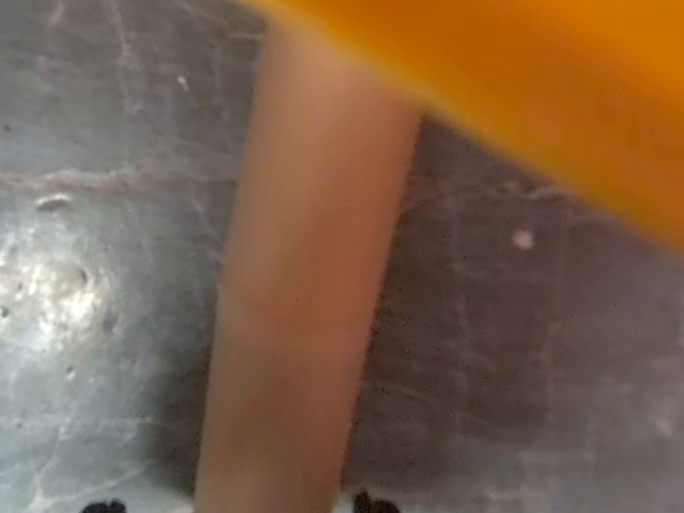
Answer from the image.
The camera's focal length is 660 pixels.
the surface at column 62, row 342 camera distance = 0.100 meters.
the surface at column 52, row 371 camera distance = 0.102 meters.
the surface at column 82, row 140 camera distance = 0.090 meters.
the surface at column 624, row 296 camera distance = 0.108 meters.
the surface at column 30, row 34 camera distance = 0.083 meters.
the surface at column 184, row 323 camera distance = 0.102 meters.
